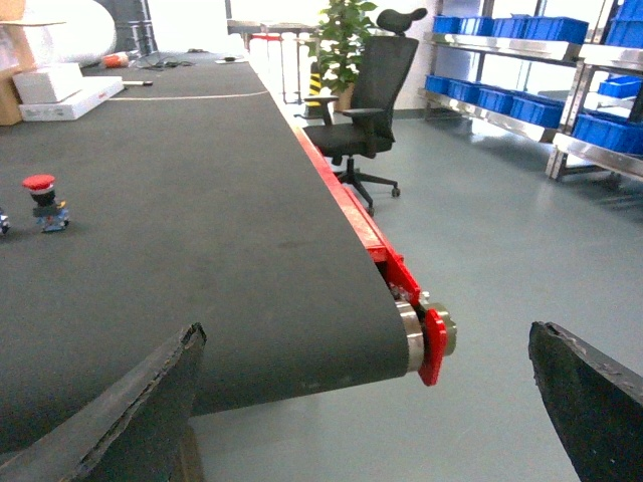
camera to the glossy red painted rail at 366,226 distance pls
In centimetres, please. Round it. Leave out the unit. 63
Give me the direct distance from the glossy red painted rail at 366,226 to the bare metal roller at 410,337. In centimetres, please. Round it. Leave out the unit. 23
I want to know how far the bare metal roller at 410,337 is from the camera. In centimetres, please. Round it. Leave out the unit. 45
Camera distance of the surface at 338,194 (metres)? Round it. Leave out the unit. 0.74
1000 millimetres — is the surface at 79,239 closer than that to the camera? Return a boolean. true
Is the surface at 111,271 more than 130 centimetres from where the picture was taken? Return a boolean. false
